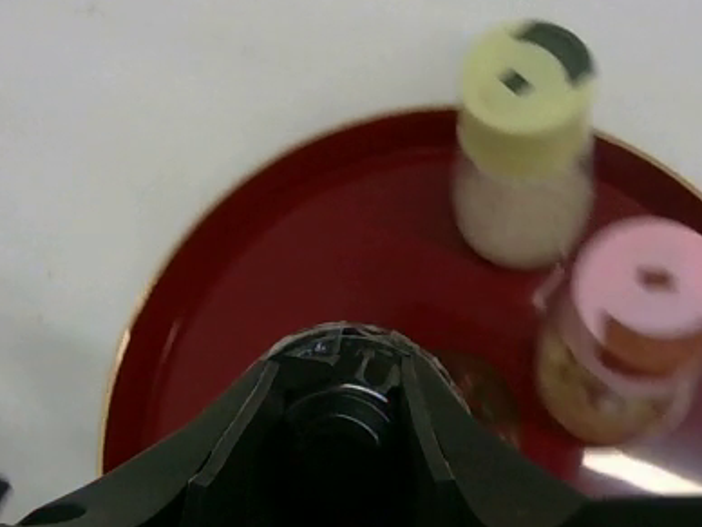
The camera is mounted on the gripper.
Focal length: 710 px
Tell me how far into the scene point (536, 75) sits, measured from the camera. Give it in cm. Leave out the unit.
24.4
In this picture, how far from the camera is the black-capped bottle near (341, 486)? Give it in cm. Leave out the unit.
12.6
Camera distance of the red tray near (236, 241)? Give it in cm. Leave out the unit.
36.5
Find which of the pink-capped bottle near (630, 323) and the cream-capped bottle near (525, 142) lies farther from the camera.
cream-capped bottle
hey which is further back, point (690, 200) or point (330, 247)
point (330, 247)
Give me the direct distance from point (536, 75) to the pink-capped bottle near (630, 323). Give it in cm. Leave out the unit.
9.2
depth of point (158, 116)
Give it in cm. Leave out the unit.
41.5
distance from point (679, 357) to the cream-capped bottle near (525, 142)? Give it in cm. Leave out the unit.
8.6
